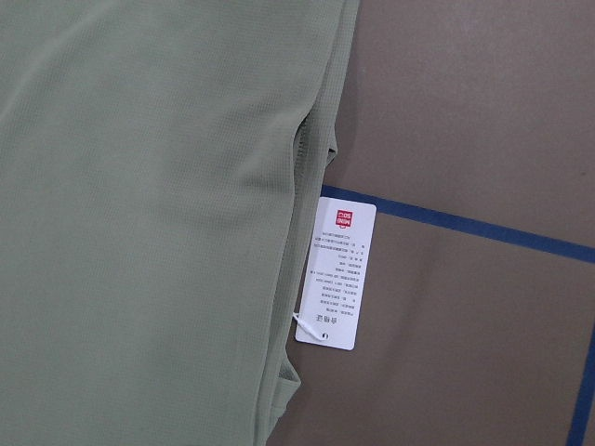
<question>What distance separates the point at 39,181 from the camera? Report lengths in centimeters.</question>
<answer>30.7</answer>
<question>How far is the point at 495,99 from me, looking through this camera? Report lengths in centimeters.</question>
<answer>29.4</answer>
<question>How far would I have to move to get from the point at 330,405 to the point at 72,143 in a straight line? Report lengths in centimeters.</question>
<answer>25.8</answer>
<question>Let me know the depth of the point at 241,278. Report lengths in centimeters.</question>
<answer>29.5</answer>
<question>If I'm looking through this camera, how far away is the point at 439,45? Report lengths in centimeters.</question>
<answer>29.8</answer>
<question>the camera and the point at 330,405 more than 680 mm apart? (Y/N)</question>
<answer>N</answer>
